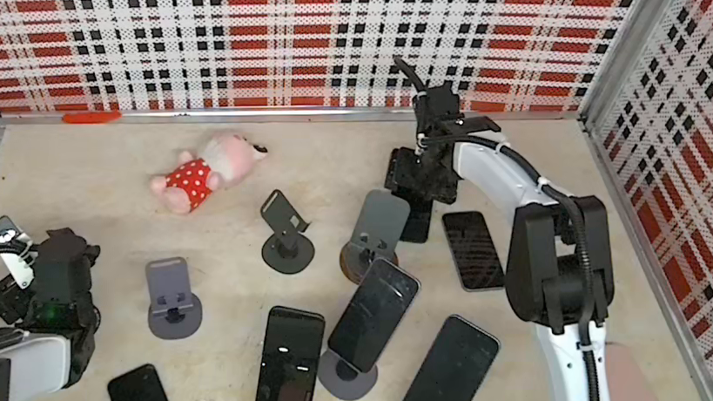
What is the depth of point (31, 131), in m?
1.226
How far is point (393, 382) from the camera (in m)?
0.900
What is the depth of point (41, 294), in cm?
71.8
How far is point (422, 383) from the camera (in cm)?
80.9
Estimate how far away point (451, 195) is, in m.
1.010
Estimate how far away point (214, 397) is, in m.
0.889
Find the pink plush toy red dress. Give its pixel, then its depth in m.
(190, 182), 1.050 m
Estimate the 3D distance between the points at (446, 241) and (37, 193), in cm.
70.8
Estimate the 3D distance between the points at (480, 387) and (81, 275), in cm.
49.6
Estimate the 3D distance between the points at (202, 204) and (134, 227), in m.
0.121
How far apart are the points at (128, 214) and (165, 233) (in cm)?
7.4
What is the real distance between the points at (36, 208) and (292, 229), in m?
0.446
